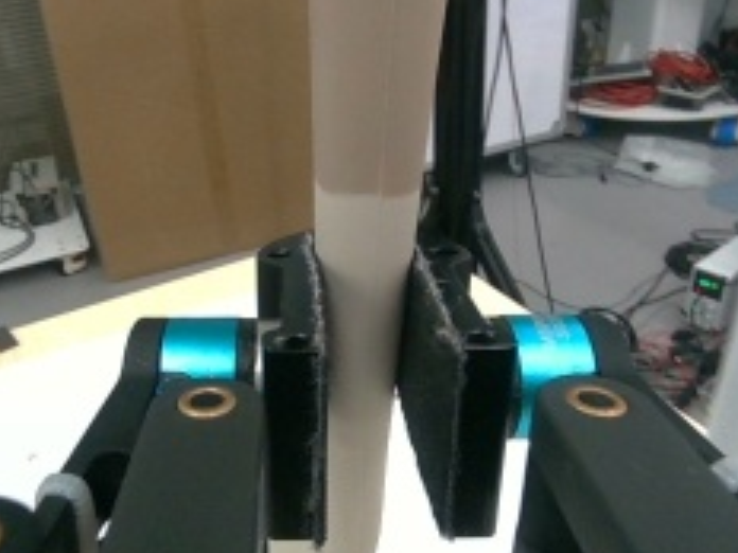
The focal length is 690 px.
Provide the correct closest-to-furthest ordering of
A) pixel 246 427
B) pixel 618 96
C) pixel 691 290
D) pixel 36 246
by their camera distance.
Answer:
pixel 246 427
pixel 691 290
pixel 36 246
pixel 618 96

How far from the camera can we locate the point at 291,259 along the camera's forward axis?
9.6 cm

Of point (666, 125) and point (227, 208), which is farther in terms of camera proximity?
point (666, 125)

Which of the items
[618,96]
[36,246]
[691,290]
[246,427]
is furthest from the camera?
[618,96]

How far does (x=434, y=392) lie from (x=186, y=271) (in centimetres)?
210.3

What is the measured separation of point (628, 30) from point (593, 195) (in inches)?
39.42

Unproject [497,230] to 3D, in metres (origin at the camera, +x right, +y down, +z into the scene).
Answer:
(0.410, -0.151, 2.313)

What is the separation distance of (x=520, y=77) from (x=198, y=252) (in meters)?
1.300

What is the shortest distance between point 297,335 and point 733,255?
6.284ft

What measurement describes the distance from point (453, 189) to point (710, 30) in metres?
2.347

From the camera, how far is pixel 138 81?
181.8 centimetres

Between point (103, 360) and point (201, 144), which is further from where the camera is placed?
point (201, 144)

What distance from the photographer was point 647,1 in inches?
116.38

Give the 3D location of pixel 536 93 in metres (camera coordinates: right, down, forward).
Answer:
(0.599, -0.668, 2.597)

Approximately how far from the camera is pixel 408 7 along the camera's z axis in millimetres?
71

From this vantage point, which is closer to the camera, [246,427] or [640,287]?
[246,427]

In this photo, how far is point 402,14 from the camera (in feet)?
0.233

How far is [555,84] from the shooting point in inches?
103.15

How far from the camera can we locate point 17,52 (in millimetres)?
2142

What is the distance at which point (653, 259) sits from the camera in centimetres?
210.6

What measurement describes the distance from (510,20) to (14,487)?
2.313 m

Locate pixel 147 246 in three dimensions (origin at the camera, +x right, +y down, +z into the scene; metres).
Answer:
(-0.677, -0.092, 2.050)

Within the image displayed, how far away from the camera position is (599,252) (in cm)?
216.0
